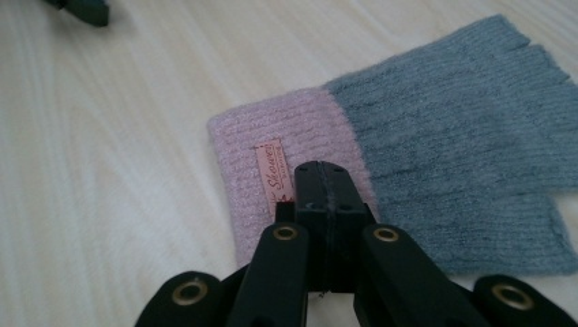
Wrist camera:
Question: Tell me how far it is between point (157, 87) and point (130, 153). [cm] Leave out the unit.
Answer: 3.8

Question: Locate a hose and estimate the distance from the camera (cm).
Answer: not in this picture

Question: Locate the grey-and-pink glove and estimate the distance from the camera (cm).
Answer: (436, 128), 11.2 cm

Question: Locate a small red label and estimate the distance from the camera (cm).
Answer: (270, 166), 10.9 cm

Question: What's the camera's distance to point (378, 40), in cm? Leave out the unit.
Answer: 15.3

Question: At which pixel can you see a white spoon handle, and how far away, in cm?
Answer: not in this picture

